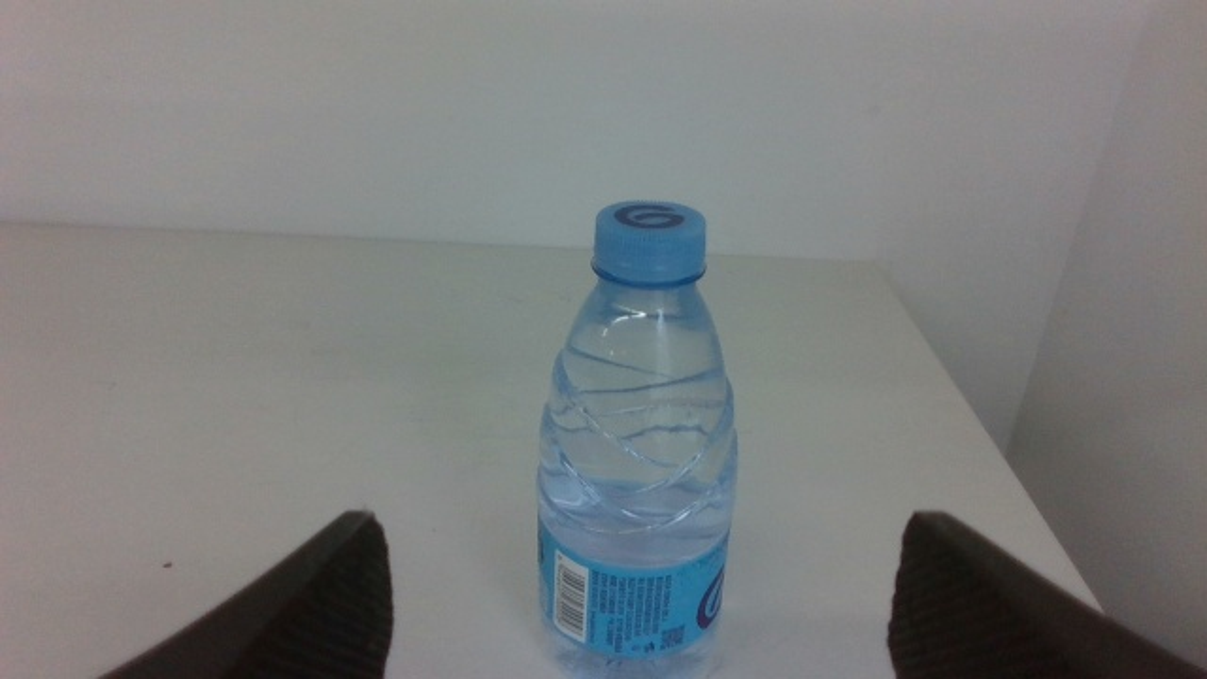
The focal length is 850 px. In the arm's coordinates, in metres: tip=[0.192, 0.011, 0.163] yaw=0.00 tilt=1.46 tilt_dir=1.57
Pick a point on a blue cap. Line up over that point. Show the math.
Blue cap: pixel (647, 232)
Going straight down, the gripper lands: below the image
Error right in the image ≈ 0.004 m
Error up in the image ≈ 0.125 m
Image right, in the arm's axes = (cos(yaw), sin(yaw)) = (cos(0.00), sin(0.00)) = (1.000, 0.000)
Image up, in the arm's axes = (-sin(yaw), cos(yaw)) = (0.000, 1.000)
Move = error right × image right + error up × image up = 0.004 × (1.000, 0.000) + 0.125 × (0.000, 1.000) = (0.004, 0.125) m
Target = tip + move = (0.192, 0.011) + (0.004, 0.125) = (0.196, 0.136) m
Distance to move = √(0.004² + 0.125²) = 0.125 m
Lined up to begin with (within 0.02 m)? 0.125 ≥ 0.02, so no
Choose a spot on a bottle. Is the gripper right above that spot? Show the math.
Bottle: pixel (638, 440)
Going straight down, the gripper lands: below the image
Error right in the image ≈ 0.004 m
Error up in the image ≈ 0.110 m
Image right, in the arm's axes = (cos(yaw), sin(yaw)) = (cos(0.00), sin(0.00)) = (1.000, 0.000)
Image up, in the arm's axes = (-sin(yaw), cos(yaw)) = (0.000, 1.000)
Move = error right × image right + error up × image up = 0.004 × (1.000, 0.000) + 0.110 × (0.000, 1.000) = (0.004, 0.110) m
Target = tip + move = (0.192, 0.011) + (0.004, 0.110) = (0.196, 0.121) m
Distance to move = √(0.004² + 0.110²) = 0.110 m
Lined up (within 0.02 m)? 0.110 ≥ 0.02, so no
